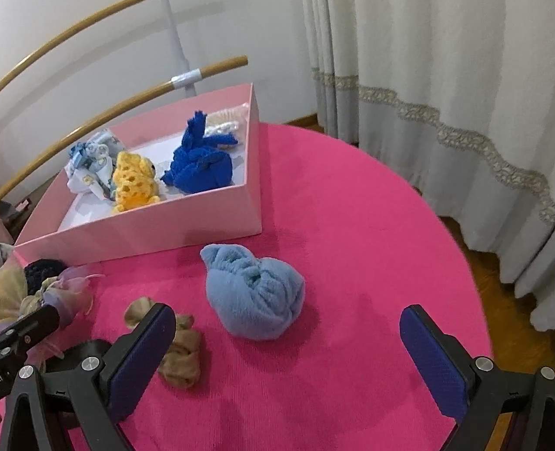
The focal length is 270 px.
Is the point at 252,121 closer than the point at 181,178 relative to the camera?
No

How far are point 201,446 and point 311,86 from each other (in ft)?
6.08

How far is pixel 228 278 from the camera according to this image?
13.6 centimetres

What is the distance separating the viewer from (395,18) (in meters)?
0.69

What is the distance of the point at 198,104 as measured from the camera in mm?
344

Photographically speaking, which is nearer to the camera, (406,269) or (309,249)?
(406,269)

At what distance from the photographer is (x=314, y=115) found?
176.9cm

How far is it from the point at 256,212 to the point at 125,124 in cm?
31.4

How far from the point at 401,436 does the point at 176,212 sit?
0.20 m

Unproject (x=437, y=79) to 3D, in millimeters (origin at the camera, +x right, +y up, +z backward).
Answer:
(561, 519, -724)

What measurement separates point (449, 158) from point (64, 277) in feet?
3.51

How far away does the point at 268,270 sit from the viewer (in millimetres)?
140

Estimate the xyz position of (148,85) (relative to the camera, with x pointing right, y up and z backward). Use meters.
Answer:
(-0.697, 0.749, -1.180)

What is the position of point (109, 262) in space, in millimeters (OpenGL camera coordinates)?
(-154, -34, -211)

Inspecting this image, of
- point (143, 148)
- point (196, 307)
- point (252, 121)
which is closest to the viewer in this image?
point (196, 307)

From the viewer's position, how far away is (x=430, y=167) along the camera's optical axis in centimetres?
91.6

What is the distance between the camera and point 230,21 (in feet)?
3.73

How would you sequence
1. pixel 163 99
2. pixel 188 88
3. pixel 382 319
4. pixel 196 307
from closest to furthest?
1. pixel 382 319
2. pixel 196 307
3. pixel 188 88
4. pixel 163 99

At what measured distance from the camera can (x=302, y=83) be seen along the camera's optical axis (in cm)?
156.8

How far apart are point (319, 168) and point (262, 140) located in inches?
3.68

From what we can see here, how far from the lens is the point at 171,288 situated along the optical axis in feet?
0.60

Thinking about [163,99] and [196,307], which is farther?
[163,99]

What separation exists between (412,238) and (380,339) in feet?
0.27
